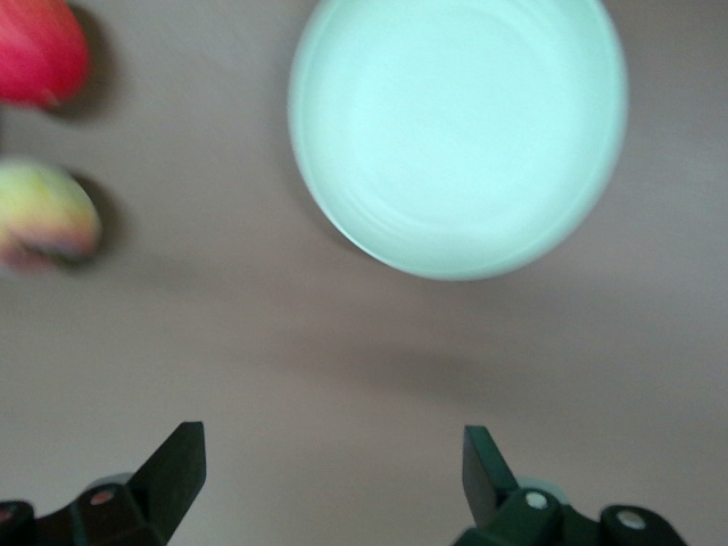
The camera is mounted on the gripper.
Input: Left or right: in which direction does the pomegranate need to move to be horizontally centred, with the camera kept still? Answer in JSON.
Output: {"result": "right"}
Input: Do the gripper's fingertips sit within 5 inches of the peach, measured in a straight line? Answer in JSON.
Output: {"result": false}
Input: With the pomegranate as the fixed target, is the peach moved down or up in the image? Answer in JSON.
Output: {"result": "up"}
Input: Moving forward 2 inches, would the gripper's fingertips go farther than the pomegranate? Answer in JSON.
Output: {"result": false}
